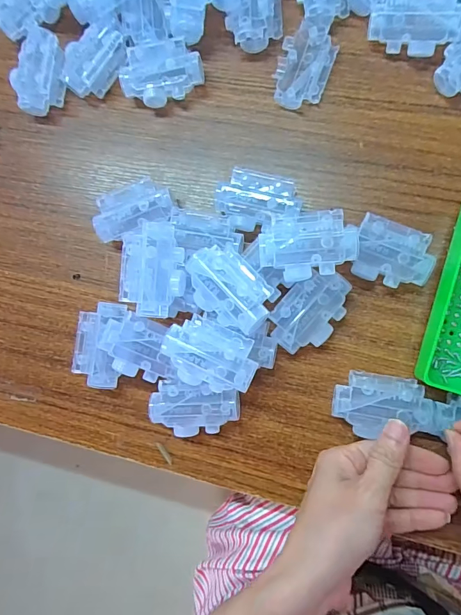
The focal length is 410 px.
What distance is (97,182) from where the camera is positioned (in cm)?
36.4

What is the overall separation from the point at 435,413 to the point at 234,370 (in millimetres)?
149

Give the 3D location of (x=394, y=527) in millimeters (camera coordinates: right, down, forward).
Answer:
(116, 156, 287)

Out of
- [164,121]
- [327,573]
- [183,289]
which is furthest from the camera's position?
[164,121]

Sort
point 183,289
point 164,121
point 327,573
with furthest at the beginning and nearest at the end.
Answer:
point 164,121
point 183,289
point 327,573

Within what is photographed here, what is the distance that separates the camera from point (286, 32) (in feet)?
1.127

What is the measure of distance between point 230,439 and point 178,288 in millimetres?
134

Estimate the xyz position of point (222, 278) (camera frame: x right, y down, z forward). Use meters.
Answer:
(-0.006, -0.021, 0.291)

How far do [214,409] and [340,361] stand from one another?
0.109 meters

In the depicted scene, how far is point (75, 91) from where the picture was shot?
0.362 m

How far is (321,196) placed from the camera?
0.335 meters

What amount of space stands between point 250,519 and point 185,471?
14.0 centimetres

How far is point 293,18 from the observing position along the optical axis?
34.3 cm

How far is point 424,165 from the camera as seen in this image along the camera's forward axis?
0.325 m

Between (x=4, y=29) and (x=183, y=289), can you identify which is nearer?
(x=183, y=289)

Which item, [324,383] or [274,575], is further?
[324,383]

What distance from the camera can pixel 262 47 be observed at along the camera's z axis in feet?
1.127

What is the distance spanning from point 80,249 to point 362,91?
277mm

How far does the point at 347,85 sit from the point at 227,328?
0.749 feet

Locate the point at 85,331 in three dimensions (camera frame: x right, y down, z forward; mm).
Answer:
(-117, 20, 330)

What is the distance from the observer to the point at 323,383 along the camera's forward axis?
1.077 feet

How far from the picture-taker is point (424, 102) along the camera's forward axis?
32.9cm
